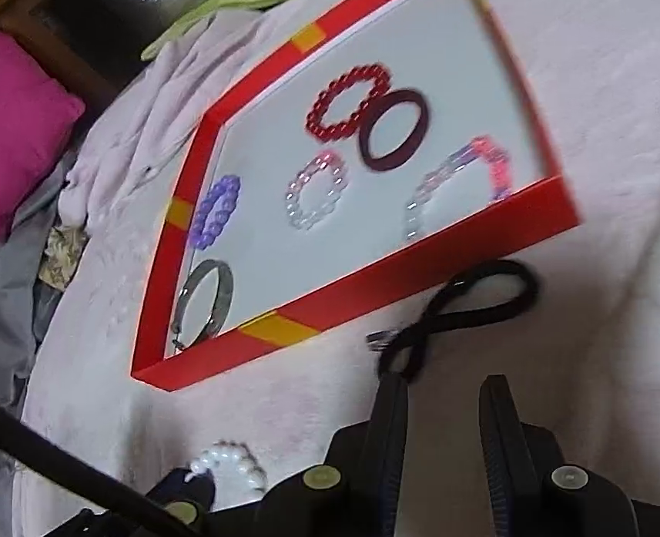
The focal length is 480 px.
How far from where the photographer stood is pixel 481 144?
197 mm

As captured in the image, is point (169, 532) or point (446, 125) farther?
point (446, 125)

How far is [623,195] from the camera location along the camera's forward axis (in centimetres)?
14.8

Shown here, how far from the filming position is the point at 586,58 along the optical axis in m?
0.191

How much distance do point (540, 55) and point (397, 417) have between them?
0.668ft

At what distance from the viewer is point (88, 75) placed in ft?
2.957

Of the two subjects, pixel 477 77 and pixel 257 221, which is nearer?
pixel 477 77

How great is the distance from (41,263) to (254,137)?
1.921 ft

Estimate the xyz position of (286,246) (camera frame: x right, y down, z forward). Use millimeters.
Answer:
(-24, -12, 263)

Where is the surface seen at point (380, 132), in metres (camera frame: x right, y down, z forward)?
(0.026, -0.074, 0.251)

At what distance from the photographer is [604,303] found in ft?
0.444

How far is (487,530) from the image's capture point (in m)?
0.128

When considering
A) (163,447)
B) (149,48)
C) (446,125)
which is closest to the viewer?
(446,125)

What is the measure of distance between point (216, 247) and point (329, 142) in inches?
4.23

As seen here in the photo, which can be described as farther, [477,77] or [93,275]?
[93,275]

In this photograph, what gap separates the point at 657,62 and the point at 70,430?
0.550m

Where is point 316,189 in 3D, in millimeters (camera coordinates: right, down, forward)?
(-9, -45, 270)

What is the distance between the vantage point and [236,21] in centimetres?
61.7

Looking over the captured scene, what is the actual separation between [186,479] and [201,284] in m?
0.133

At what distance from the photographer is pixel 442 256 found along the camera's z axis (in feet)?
0.553

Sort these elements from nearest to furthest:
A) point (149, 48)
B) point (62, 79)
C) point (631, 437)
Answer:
point (631, 437) < point (149, 48) < point (62, 79)

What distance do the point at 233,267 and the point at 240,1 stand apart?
1.754 ft

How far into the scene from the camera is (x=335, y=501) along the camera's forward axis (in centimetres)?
7.6
